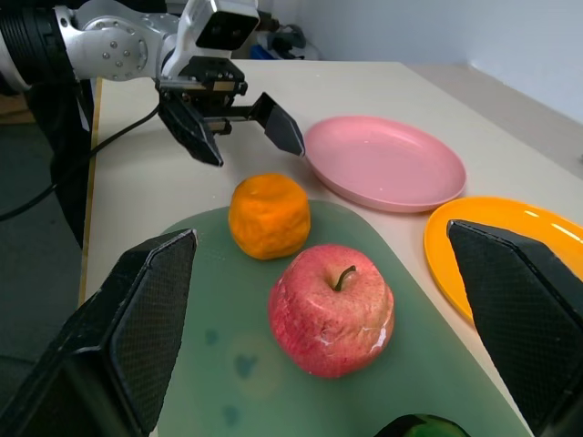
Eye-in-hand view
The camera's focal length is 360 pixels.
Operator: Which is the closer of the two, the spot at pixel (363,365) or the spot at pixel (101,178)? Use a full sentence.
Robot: From the camera's viewpoint, the closer of the spot at pixel (363,365) and the spot at pixel (101,178) is the spot at pixel (363,365).
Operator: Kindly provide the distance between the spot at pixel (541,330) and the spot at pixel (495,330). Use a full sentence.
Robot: A straight line from the spot at pixel (541,330) to the spot at pixel (495,330) would be 15 mm long.
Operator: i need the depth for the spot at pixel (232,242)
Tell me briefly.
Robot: The depth of the spot at pixel (232,242) is 316 mm.
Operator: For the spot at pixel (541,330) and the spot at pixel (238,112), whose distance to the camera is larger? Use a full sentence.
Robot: Looking at the spot at pixel (541,330) and the spot at pixel (238,112), the one further back is the spot at pixel (238,112).
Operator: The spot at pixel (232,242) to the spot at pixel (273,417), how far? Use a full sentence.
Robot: In the real scene, the spot at pixel (232,242) and the spot at pixel (273,417) are separated by 147 mm, point to point.
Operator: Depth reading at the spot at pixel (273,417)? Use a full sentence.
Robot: Measured from the camera, the spot at pixel (273,417) is 214 mm away.
